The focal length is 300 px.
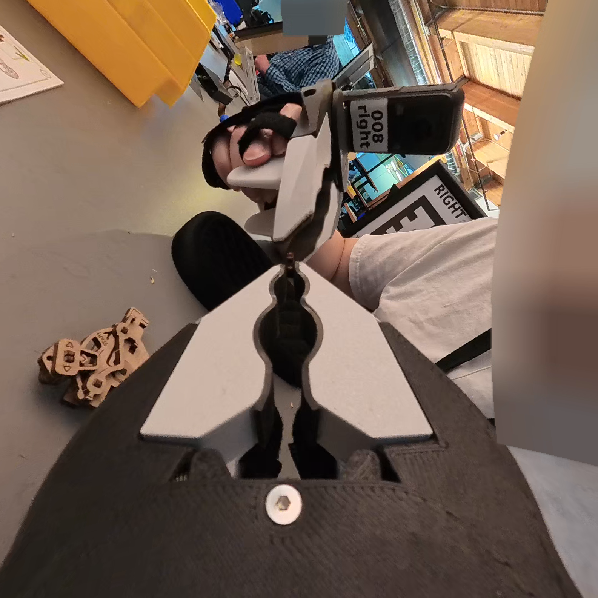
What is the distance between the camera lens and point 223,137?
223mm

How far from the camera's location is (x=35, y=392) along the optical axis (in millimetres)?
114

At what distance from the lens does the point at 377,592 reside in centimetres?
4.2

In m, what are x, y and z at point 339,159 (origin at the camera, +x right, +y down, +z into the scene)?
(0.029, -0.103, 0.220)

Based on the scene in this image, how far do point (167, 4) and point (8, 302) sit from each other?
0.891 ft

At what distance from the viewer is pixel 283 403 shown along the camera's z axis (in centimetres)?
25.0

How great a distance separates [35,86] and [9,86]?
0.02 metres

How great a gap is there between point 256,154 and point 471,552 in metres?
0.19

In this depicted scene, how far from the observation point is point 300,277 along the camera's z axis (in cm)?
12.0

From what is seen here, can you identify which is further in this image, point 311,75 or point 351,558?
point 311,75

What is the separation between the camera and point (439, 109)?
0.690 ft

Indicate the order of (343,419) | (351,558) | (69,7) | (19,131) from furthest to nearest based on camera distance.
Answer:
1. (69,7)
2. (19,131)
3. (343,419)
4. (351,558)

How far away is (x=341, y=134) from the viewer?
22.3cm

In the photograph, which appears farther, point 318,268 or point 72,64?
point 318,268

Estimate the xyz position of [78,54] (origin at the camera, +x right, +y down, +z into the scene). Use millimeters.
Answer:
(-194, -215, 258)

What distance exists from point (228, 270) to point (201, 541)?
8.37 inches

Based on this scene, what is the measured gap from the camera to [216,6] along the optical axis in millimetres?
1597

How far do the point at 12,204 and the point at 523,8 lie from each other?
5223 mm

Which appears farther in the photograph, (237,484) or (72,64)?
(72,64)

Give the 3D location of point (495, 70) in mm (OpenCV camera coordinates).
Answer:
(2706, -3163, 4178)

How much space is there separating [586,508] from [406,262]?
267 millimetres

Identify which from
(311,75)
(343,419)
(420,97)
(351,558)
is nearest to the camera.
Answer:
(351,558)

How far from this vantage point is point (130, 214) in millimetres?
211
